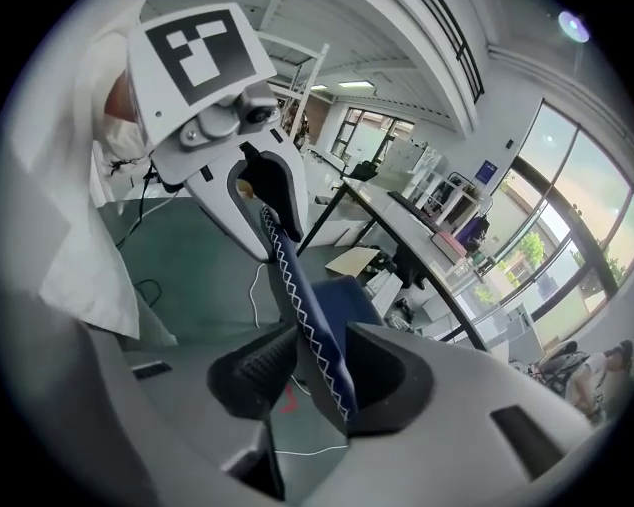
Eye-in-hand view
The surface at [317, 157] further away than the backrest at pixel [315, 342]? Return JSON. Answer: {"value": true}
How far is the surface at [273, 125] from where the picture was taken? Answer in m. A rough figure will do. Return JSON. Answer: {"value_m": 0.11}
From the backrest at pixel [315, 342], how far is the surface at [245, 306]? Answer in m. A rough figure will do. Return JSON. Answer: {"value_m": 0.93}
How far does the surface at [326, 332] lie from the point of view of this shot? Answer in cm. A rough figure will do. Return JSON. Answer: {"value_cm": 11}
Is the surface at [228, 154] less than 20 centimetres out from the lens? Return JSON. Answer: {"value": true}
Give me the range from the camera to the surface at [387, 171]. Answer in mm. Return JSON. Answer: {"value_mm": 3212}
